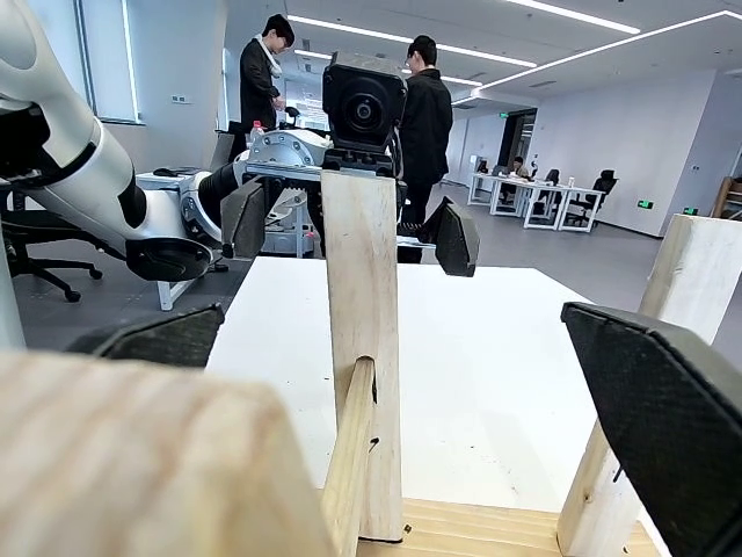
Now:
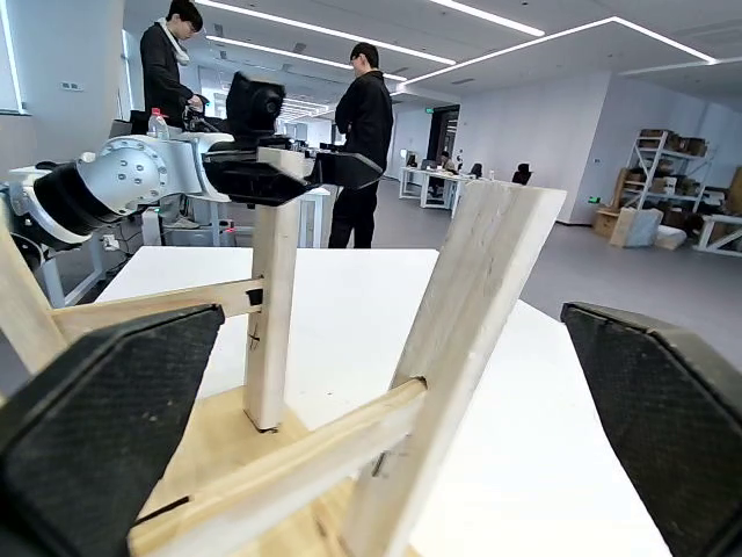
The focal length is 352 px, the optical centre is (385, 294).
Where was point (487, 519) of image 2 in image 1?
out of view
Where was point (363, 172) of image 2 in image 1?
moved
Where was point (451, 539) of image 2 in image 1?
out of view
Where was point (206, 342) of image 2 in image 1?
on the gripper
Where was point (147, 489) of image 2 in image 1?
on the gripper
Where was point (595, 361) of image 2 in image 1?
on the gripper
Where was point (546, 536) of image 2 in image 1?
out of view
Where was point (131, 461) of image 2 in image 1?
on the gripper
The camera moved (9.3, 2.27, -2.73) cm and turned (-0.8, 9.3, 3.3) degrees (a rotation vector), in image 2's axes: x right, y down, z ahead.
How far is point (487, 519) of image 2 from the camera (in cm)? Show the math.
Same point in image 1: out of view, so can't triangulate
Depth ≈ 26.5 cm
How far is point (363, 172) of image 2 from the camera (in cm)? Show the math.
Same point in image 1: it moved, so can't triangulate
Depth ≈ 31.7 cm
